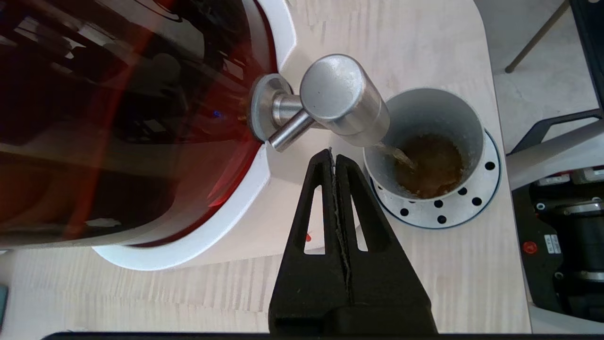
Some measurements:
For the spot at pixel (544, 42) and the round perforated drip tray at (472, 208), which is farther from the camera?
the spot at pixel (544, 42)
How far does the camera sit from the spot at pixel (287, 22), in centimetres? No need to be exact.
17 centimetres
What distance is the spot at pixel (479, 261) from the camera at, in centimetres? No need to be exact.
31 centimetres
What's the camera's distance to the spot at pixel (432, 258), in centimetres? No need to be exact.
33 centimetres
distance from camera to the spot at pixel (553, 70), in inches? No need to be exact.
36 inches
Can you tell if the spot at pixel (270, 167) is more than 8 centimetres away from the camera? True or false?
true
